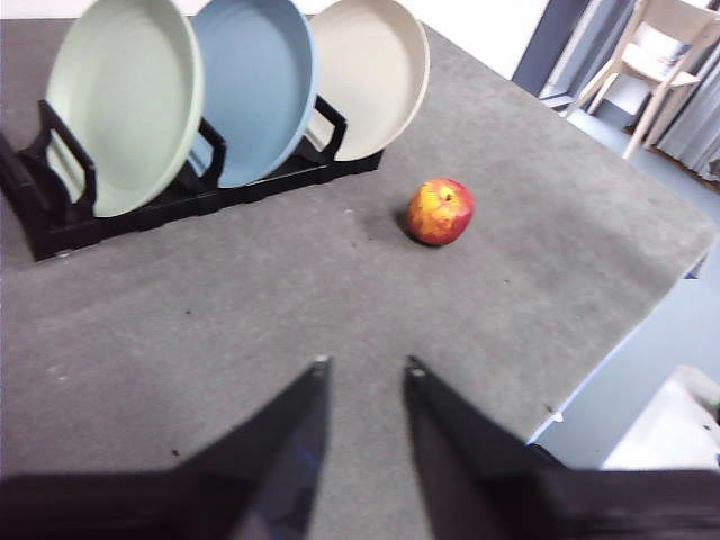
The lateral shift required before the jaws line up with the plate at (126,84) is two hundred nineteen millimetres left.
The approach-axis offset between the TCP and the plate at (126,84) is three hundred eighty millimetres.
